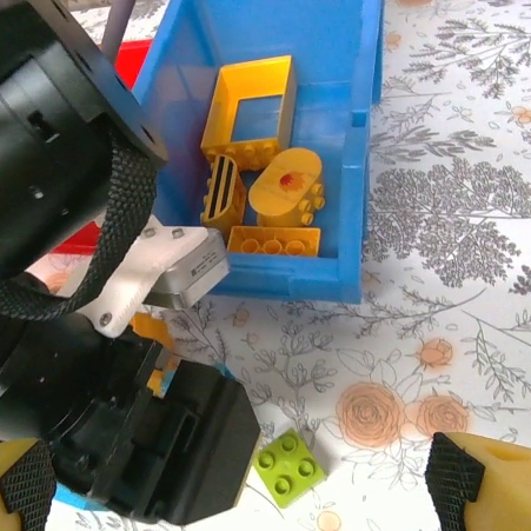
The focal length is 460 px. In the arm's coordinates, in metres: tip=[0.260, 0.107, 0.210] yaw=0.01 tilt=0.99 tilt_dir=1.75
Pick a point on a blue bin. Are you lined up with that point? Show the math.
Blue bin: pixel (349, 153)
Going straight down, the gripper lands at: (326, 513)
Gap right in the picture ≈ 0.040 m
Gap up in the picture ≈ 0.156 m
Picture right, in the arm's axes = (cos(yaw), sin(yaw)) = (cos(0.01), sin(0.01)) = (1.000, 0.010)
Picture up, in the arm's axes = (-sin(yaw), cos(yaw)) = (-0.010, 1.000)
Move = gap right · picture right + gap up · picture up = 0.040 · (1.000, 0.010) + 0.156 · (-0.010, 1.000) = (0.038, 0.156) m
Target = tip + move = (0.260, 0.107) + (0.038, 0.156) = (0.298, 0.263) m
Distance to move = √(0.038² + 0.156²) = 0.161 m
Lined up (within 0.02 m)? 0.161 ≥ 0.02, so no
